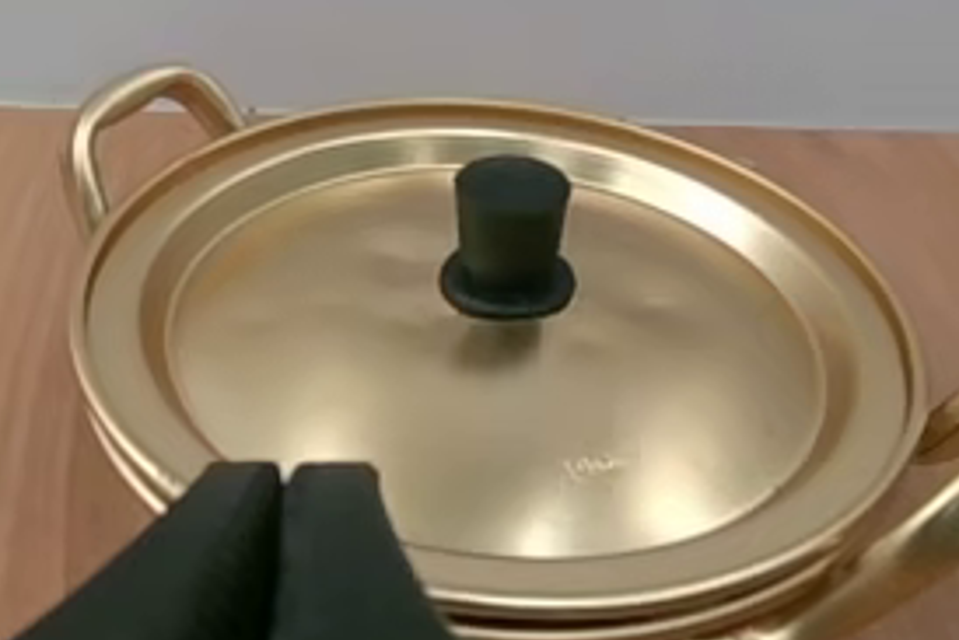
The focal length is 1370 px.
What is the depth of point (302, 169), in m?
0.328
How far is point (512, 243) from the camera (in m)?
0.263
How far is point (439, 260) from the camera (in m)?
0.288
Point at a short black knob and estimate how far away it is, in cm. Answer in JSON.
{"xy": [509, 236], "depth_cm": 26.2}
